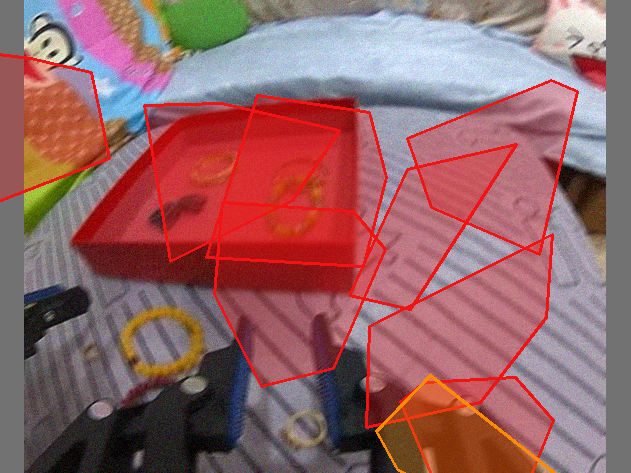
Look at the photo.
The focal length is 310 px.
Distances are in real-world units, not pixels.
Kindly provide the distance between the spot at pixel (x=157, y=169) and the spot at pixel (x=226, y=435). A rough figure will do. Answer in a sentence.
Measured point to point, the spot at pixel (x=157, y=169) and the spot at pixel (x=226, y=435) are 35 centimetres apart.
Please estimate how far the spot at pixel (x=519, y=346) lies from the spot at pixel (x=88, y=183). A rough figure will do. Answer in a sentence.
The 3D distance between the spot at pixel (x=519, y=346) and the spot at pixel (x=88, y=183) comes to 56 centimetres.
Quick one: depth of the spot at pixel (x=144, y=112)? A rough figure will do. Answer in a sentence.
Seen from the camera, the spot at pixel (x=144, y=112) lies at a depth of 52 centimetres.
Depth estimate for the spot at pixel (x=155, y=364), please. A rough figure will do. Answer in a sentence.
The photo places the spot at pixel (x=155, y=364) at a depth of 18 centimetres.
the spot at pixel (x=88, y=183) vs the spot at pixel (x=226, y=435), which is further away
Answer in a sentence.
Comparing the spot at pixel (x=88, y=183) with the spot at pixel (x=226, y=435), the object at greater depth is the spot at pixel (x=88, y=183).
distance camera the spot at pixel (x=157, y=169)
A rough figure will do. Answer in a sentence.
From the lens, the spot at pixel (x=157, y=169) is about 34 centimetres away.
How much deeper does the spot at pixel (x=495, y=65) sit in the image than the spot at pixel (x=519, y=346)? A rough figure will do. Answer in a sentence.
Relative to the spot at pixel (x=519, y=346), the spot at pixel (x=495, y=65) is further back by 37 centimetres.
